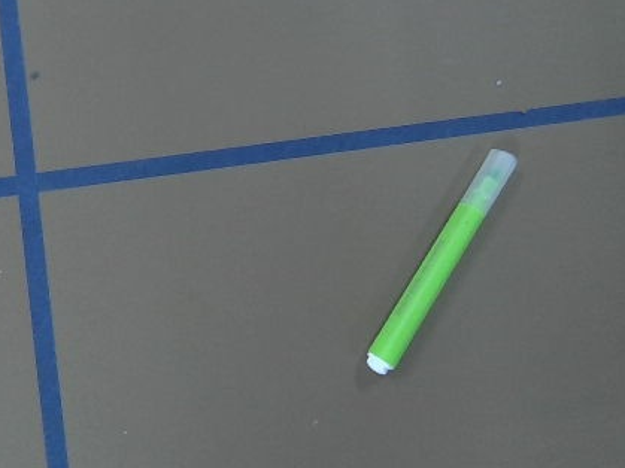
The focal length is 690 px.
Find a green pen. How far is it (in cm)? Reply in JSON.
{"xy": [457, 233], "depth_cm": 36.3}
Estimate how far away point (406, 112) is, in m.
0.378
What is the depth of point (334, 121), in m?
0.373
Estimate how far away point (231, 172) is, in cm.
36.5
